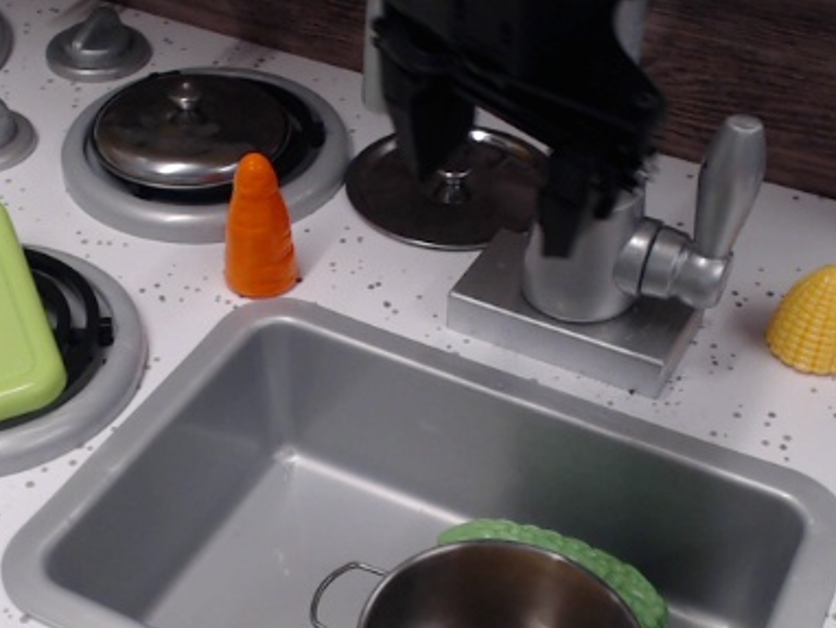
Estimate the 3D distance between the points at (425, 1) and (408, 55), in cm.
1.8
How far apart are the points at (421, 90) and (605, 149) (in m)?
0.067
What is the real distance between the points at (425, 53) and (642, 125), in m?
0.078
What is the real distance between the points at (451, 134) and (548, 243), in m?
0.055
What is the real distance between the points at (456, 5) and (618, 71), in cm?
4.8
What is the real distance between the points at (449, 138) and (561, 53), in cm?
7.3
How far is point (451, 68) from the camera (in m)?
0.400
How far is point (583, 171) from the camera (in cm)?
37.3
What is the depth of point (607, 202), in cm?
41.3
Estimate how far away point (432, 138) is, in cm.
43.1
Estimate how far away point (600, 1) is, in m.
0.375
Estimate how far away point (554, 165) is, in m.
0.379
